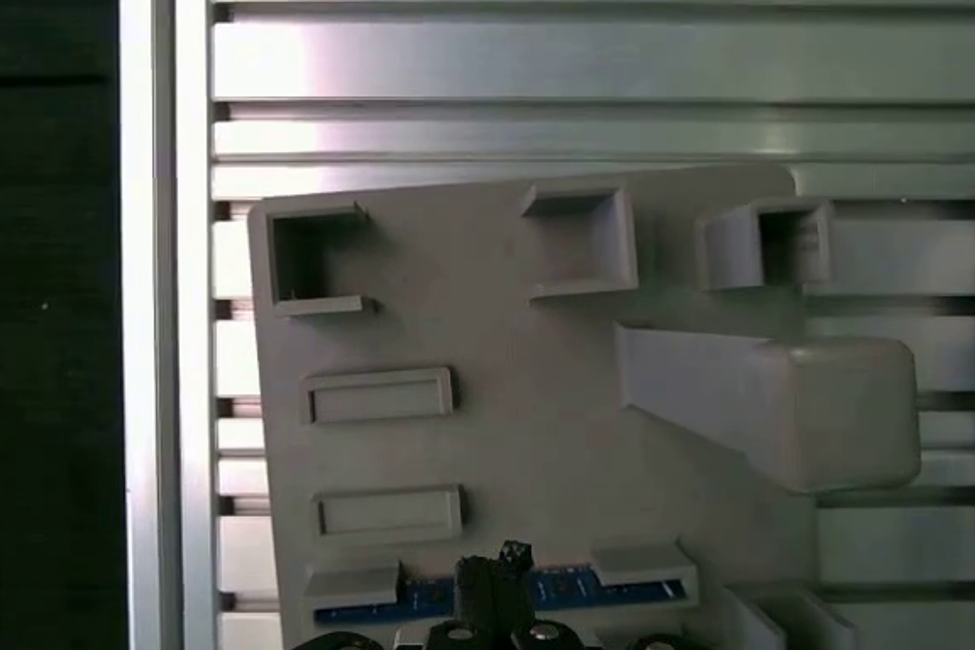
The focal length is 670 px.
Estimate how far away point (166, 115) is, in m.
0.270
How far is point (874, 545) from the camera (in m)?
0.275
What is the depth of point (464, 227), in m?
0.263
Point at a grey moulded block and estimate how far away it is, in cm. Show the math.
Position in the image: (757, 253)
Edges: (696, 248), (831, 238)
Apparent size = sqrt((831 - 696)^2 + (248 - 238)^2) = 135 px
True size ≈ 4.9 cm
Distance = focal length * true size / apparent size = 670 * 4.9 / 135 = 24.3 cm
